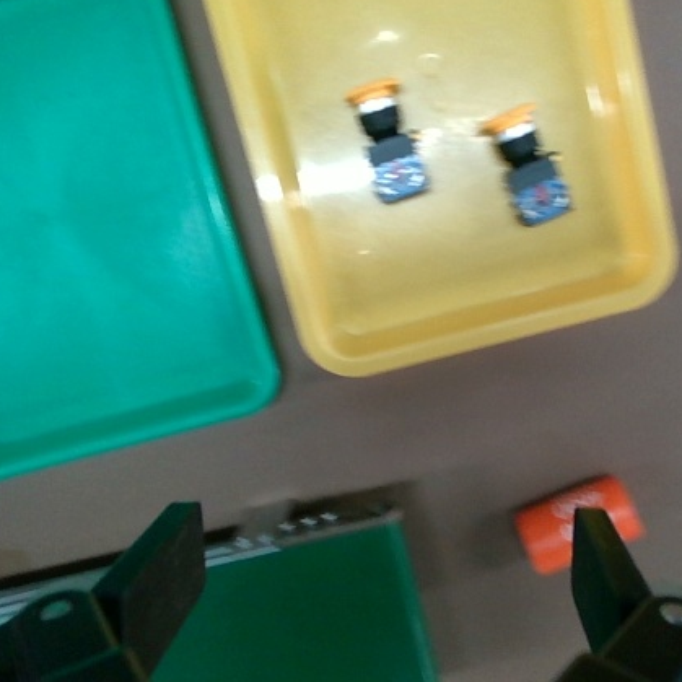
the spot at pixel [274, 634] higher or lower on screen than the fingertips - lower
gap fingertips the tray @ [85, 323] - 38.2cm
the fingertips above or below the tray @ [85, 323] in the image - below
